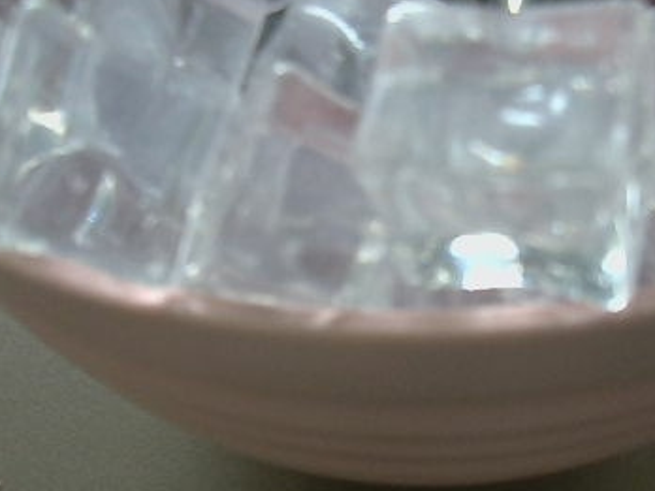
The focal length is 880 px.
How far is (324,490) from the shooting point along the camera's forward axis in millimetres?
193

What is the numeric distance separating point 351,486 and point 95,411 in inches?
2.54

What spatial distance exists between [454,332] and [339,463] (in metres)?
0.042

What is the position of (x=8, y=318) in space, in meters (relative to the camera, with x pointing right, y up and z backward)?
(-0.081, -0.019, -0.229)

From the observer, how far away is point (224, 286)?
121 mm

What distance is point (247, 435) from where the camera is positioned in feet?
0.399

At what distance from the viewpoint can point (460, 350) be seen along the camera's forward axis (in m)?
0.092

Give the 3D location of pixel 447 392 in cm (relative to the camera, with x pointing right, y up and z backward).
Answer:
(1.4, -1.7, -9.8)

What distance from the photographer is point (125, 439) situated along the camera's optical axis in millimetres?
205

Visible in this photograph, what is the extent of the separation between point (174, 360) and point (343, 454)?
30 mm

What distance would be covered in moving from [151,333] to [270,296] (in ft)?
0.071

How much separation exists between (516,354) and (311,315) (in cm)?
2.4

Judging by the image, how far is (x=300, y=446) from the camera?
0.392 ft

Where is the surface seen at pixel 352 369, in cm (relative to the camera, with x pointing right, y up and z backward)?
(0.3, -1.4, -9.6)

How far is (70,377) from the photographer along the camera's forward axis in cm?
21.6

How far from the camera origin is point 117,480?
7.83 inches

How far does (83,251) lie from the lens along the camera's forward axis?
0.409 feet

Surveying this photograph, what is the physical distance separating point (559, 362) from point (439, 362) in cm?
1.4
